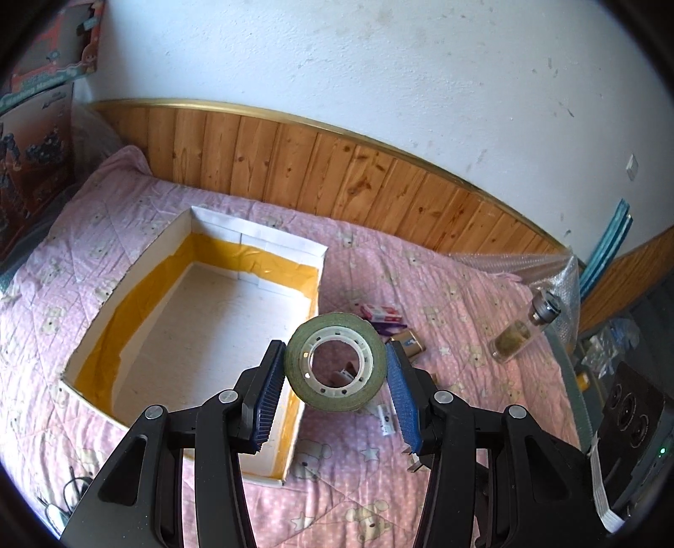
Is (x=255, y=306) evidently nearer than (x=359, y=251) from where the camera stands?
Yes

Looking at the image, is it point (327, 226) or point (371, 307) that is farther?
point (327, 226)

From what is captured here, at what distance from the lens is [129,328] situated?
0.246 metres

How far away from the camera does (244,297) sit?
16.00 inches

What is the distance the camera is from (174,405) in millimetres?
252

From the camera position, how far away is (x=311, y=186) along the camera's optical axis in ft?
1.992

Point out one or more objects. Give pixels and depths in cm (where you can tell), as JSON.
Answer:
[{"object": "glass bottle", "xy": [522, 332]}, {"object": "white box", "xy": [211, 332], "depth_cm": 34.4}, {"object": "green tape roll", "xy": [335, 363], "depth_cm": 37.7}]

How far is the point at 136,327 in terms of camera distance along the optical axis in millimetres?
266

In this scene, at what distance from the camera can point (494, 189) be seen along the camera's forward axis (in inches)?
22.96

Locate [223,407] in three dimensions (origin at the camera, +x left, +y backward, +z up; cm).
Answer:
(3.6, -7.1, -4.1)

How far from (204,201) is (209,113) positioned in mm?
219

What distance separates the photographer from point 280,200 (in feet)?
2.076

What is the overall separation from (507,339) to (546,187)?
0.487 meters

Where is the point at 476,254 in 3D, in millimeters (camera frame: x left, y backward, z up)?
(-449, -726, 78)

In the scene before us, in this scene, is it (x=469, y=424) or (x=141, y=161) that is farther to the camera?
(x=141, y=161)

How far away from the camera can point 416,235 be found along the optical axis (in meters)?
0.696

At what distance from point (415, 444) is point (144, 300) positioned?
345mm

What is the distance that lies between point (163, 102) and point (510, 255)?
3.616 feet
